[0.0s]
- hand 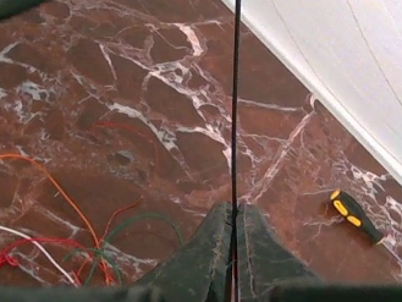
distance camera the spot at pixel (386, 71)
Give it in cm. I'd say 66.1 cm.
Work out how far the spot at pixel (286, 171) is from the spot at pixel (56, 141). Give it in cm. Roughly 27.6 cm in a straight line.
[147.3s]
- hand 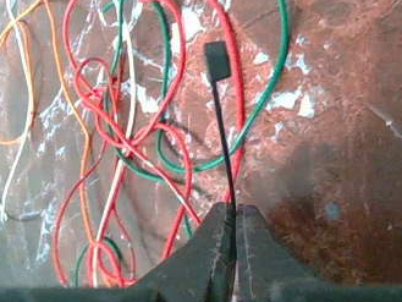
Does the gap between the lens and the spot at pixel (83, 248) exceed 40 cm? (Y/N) N
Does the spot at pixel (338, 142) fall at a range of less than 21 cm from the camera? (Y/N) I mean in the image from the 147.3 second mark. Y
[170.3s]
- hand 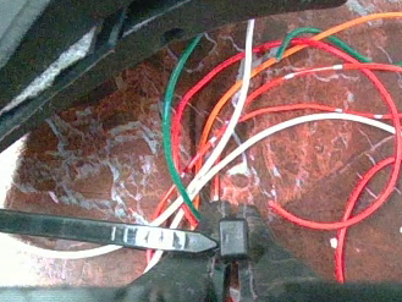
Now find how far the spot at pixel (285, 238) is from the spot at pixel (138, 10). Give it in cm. That's roughly 9.1 cm.
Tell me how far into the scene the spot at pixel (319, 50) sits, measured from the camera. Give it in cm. Looks like 16.9 cm.
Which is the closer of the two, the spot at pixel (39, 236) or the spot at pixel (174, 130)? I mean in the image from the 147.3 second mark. Closer: the spot at pixel (174, 130)
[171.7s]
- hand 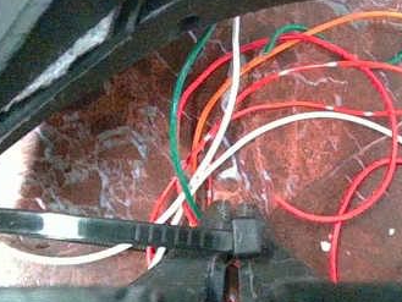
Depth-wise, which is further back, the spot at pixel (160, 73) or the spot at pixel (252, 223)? That's the spot at pixel (160, 73).
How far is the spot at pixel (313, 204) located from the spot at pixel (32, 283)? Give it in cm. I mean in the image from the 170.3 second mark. That's roughly 9.1 cm.
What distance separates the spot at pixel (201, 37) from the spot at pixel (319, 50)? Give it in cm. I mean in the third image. Just about 4.3 cm.
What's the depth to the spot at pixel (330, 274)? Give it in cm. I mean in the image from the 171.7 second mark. I'd say 15.5 cm.
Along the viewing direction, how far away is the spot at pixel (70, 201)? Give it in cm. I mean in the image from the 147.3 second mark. Estimated at 28.2 cm.
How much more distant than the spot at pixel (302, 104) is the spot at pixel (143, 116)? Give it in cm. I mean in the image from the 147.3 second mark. The spot at pixel (143, 116) is farther by 7.5 cm.
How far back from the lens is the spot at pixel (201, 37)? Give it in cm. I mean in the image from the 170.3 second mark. 16.7 cm, roughly.
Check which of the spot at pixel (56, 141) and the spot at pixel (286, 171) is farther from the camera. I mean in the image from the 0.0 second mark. The spot at pixel (286, 171) sits farther back.
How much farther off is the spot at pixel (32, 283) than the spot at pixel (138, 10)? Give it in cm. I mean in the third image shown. Just about 5.0 cm.
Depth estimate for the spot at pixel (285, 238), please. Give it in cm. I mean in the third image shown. 15.6 cm or so.
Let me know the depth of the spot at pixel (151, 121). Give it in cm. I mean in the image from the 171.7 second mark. Approximately 15.9 cm.
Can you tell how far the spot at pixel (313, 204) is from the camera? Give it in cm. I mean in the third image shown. 15.9 cm or so.
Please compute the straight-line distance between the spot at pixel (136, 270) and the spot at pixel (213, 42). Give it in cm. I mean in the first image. I'd say 36.9 cm.
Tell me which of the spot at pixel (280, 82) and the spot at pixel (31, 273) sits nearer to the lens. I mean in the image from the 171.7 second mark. The closer one is the spot at pixel (31, 273).
